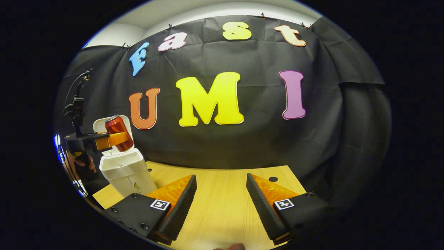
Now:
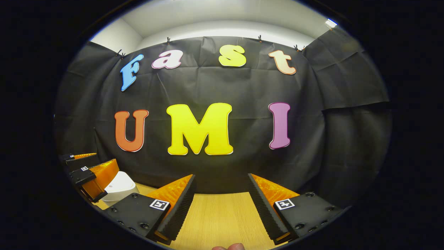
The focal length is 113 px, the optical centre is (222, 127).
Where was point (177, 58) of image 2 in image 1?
[182, 38]
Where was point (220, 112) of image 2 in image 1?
[228, 80]
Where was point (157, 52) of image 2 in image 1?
[161, 37]
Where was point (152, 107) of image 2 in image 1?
[162, 84]
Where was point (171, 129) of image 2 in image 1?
[181, 101]
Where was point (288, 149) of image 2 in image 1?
[304, 122]
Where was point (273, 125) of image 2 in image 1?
[285, 93]
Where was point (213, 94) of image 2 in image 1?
[220, 65]
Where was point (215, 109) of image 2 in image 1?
[223, 78]
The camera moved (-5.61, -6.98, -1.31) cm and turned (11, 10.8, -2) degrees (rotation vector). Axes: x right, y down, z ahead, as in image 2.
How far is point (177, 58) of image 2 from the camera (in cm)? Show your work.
Match in image 1: (182, 38)
Lens distortion: too large to triangulate
Estimated depth: about 60.5 cm
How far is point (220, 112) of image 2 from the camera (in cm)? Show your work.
Match in image 1: (228, 80)
Lens distortion: too large to triangulate
Estimated depth: about 58.6 cm
